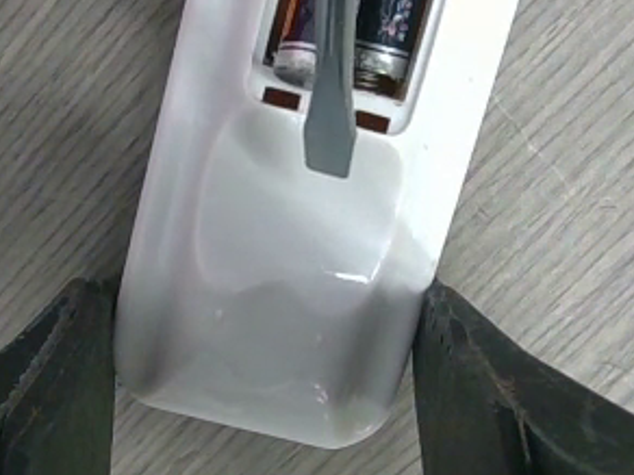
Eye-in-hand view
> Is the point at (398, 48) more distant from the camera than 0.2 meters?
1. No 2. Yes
1
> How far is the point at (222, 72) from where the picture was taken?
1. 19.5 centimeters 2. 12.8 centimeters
2
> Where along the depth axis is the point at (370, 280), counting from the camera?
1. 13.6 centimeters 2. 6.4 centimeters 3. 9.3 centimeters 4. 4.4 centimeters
1
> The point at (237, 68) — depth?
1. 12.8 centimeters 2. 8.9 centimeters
1
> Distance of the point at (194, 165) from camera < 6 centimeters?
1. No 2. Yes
1
